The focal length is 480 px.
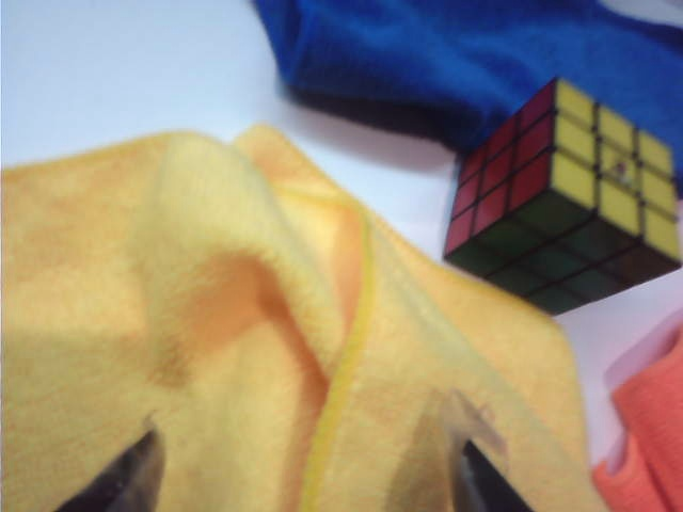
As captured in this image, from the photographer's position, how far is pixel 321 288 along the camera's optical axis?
11.5 cm

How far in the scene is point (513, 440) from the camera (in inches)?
4.77

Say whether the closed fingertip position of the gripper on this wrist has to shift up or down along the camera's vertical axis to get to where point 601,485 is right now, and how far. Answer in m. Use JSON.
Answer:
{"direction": "down", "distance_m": 0.044}

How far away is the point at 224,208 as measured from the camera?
11.8 centimetres

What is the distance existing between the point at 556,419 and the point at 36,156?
17.5 centimetres

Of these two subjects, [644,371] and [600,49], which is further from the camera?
[600,49]

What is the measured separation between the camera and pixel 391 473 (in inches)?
3.98

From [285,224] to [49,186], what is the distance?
0.206ft

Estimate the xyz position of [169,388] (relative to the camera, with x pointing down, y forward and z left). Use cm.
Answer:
(3.3, 12.4, 4.6)

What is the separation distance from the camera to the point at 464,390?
120 millimetres

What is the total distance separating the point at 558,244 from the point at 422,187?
6.2 centimetres

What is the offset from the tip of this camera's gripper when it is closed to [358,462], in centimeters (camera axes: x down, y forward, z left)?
(0.4, 0.4, -1.1)

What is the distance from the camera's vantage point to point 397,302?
0.401 feet

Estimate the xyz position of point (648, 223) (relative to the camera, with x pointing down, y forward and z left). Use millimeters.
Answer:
(-11, 158, -97)

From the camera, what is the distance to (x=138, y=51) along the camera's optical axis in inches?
6.80

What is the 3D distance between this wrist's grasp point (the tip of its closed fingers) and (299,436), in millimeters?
6

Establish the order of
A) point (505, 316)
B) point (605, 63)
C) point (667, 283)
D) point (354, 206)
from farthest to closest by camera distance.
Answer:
point (605, 63) > point (667, 283) > point (505, 316) > point (354, 206)

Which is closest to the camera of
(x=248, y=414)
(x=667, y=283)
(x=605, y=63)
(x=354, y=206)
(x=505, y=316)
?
(x=248, y=414)

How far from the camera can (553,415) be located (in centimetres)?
15.1

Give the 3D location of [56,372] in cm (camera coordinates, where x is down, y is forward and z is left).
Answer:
(2.8, 11.7, 7.1)

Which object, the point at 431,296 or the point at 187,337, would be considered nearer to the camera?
the point at 187,337

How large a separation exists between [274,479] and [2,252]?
0.289 ft

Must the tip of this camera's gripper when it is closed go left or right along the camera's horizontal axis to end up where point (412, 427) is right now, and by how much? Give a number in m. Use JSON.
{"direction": "right", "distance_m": 0.023}

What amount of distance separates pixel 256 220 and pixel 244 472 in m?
0.056

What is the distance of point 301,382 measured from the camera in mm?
109

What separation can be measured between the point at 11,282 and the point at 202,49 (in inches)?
4.35

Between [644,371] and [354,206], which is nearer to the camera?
[354,206]
